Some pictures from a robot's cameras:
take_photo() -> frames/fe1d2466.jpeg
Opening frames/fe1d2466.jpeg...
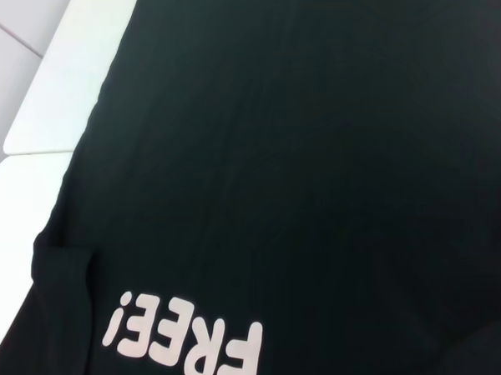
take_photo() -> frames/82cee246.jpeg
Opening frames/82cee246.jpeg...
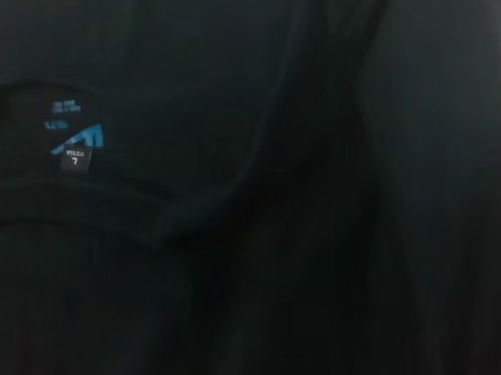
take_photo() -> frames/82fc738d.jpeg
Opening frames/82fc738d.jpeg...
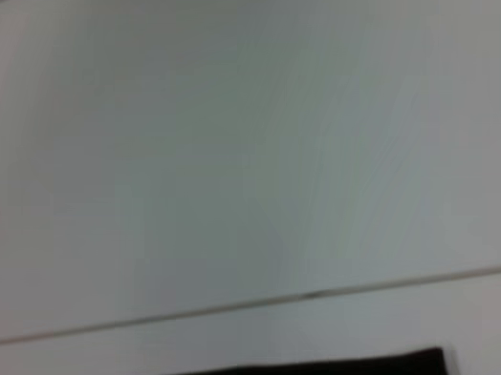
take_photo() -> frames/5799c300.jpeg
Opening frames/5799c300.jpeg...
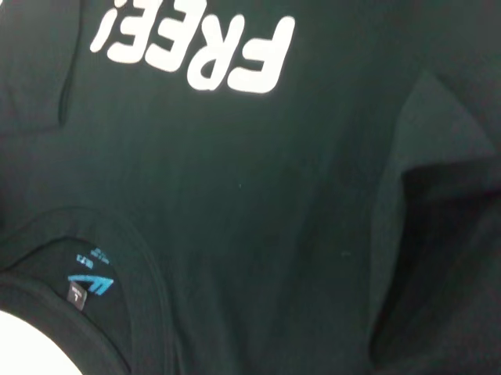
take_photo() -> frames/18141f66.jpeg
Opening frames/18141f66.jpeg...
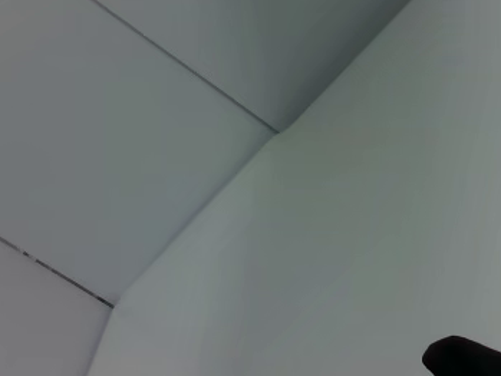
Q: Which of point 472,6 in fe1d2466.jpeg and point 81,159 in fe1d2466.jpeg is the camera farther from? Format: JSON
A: {"answer": "point 81,159 in fe1d2466.jpeg"}
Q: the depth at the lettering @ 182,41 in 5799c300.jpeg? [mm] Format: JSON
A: {"answer_mm": 318}
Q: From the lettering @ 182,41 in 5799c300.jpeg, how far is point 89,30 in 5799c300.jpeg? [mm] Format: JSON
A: {"answer_mm": 98}
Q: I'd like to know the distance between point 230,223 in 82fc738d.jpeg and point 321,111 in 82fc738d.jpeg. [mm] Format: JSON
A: {"answer_mm": 113}
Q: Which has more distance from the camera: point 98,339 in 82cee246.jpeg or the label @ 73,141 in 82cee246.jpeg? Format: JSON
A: {"answer": "label @ 73,141 in 82cee246.jpeg"}
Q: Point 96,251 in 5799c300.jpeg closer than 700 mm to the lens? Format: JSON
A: {"answer": true}
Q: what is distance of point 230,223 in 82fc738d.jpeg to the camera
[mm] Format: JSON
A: {"answer_mm": 388}
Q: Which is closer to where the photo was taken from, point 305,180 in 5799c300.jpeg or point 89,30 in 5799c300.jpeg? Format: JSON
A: {"answer": "point 305,180 in 5799c300.jpeg"}
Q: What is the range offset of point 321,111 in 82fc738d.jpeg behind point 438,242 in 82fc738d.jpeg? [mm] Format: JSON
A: {"answer_mm": 111}
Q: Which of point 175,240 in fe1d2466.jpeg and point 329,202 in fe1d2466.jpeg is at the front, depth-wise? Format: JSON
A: {"answer": "point 329,202 in fe1d2466.jpeg"}
